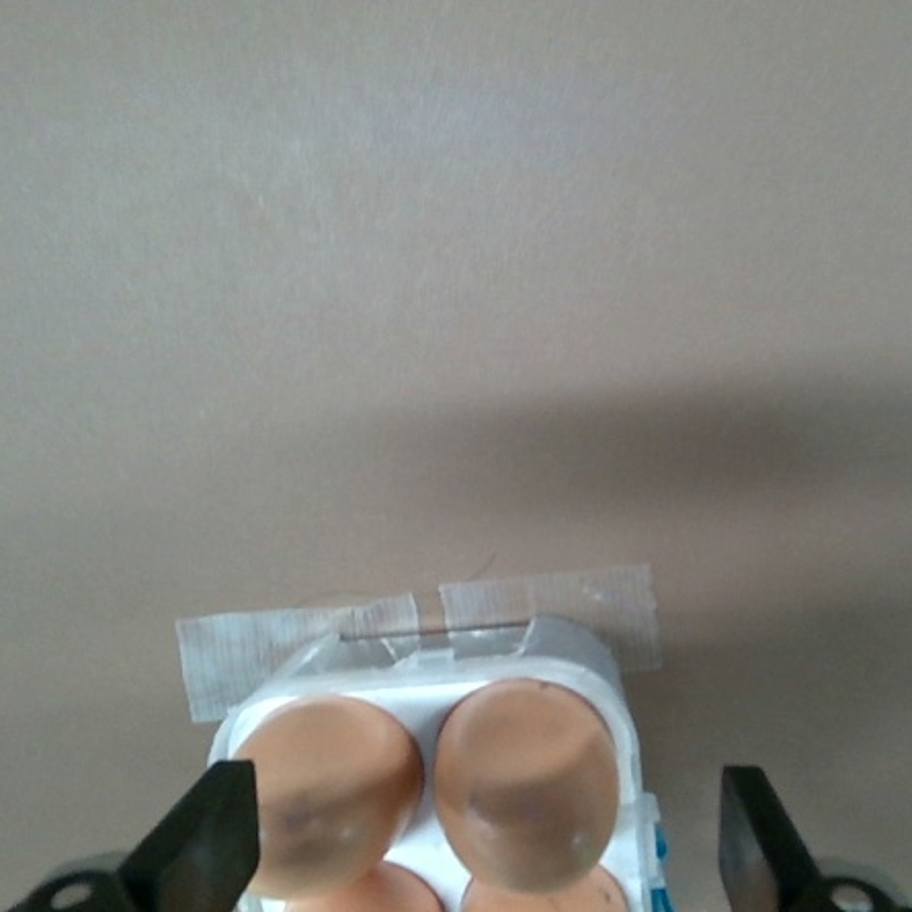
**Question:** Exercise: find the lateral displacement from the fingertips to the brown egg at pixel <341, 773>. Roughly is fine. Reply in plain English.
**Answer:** 35 mm left, more or less.

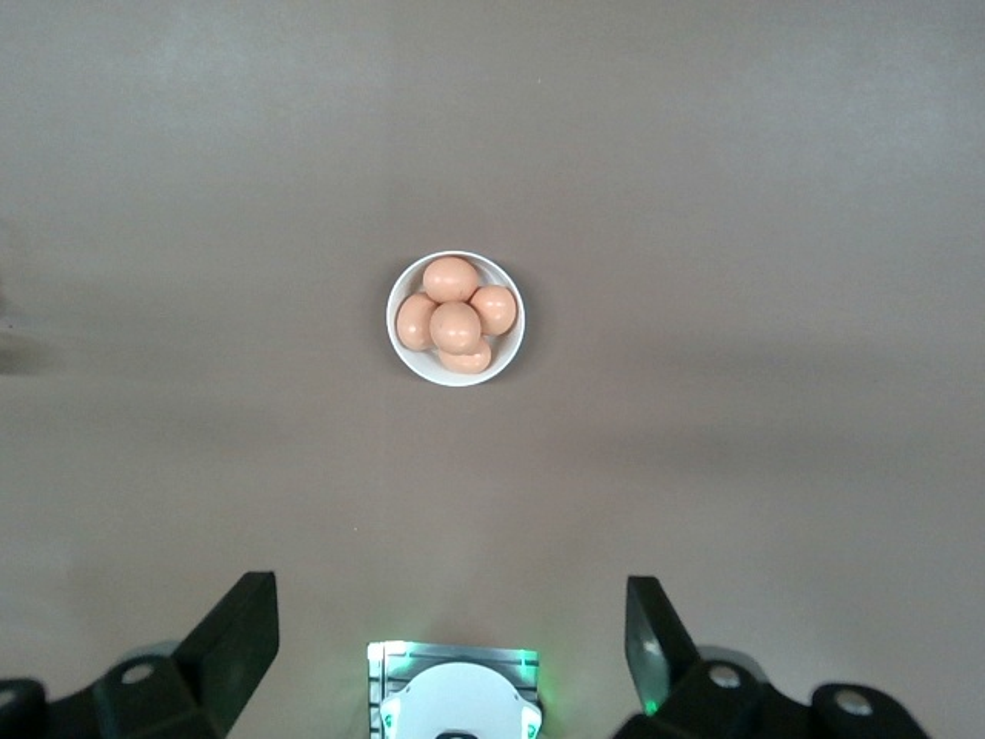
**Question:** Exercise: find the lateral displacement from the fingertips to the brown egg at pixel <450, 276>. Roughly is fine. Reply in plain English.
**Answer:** 25 mm left, more or less.

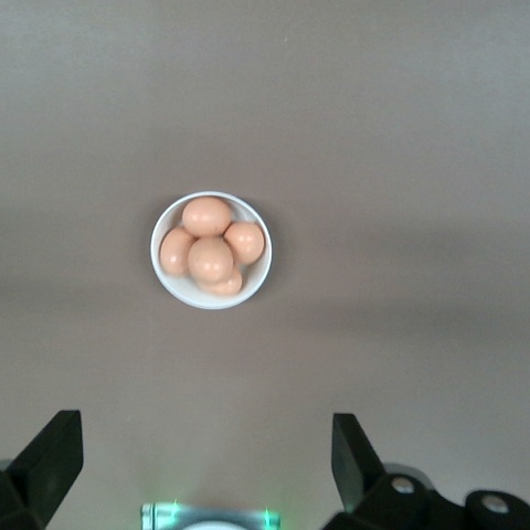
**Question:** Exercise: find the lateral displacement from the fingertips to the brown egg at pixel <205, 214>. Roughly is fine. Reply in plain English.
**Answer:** 18 mm left, more or less.

